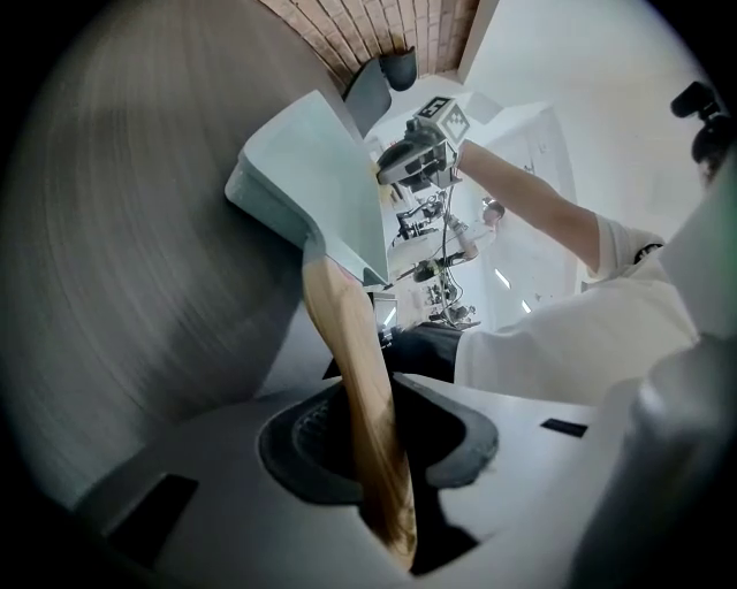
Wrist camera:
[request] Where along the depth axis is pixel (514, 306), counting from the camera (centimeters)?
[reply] Close to 369.8 cm.
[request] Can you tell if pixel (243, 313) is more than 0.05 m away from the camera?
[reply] yes
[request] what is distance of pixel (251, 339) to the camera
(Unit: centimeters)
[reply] Maybe 7.7 cm.
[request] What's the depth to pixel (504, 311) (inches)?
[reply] I'd say 149.4 in.
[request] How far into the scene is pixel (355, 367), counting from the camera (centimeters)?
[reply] About 7.3 cm.
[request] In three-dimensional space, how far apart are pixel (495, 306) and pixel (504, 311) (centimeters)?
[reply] approx 29.8 cm
